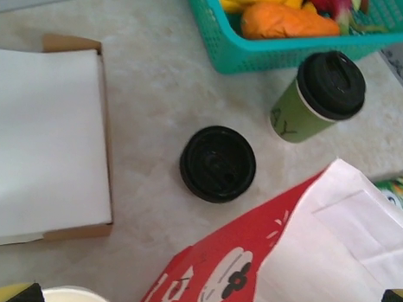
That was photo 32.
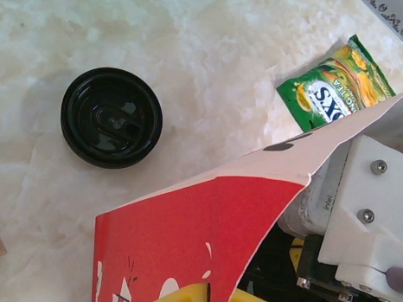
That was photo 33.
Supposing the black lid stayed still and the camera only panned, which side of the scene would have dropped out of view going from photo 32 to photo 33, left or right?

left

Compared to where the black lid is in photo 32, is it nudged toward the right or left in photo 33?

left

